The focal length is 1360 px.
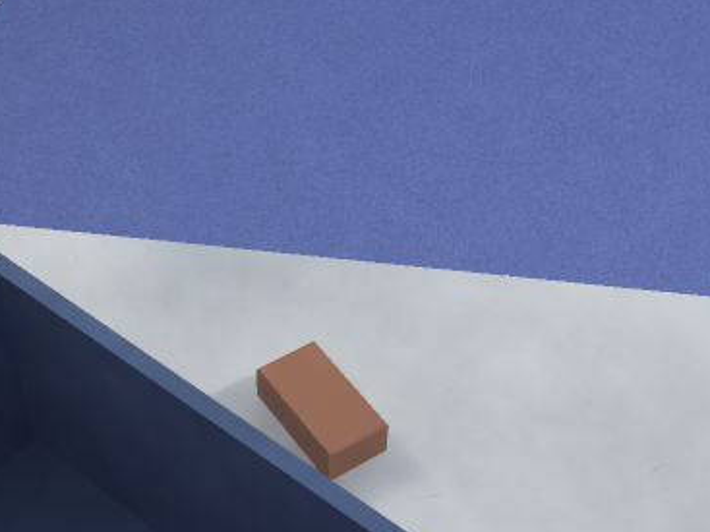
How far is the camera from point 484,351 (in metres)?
0.706

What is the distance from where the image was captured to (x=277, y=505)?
1.715 ft

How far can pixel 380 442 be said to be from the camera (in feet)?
2.131

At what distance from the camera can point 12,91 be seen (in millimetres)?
2114

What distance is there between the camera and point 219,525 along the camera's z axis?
0.568 metres
